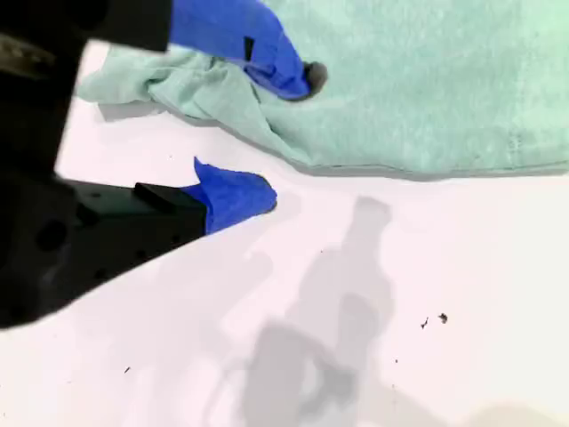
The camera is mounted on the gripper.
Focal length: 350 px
The camera is separated from pixel [228, 405] by 17 cm.
The camera is separated from pixel [310, 393] by 15 cm.
The camera is separated from pixel [508, 247] by 12 cm.
The camera is separated from pixel [195, 387] by 18 cm.
The camera is separated from pixel [438, 279] by 13 cm.
The camera is separated from pixel [330, 314] by 15 cm.
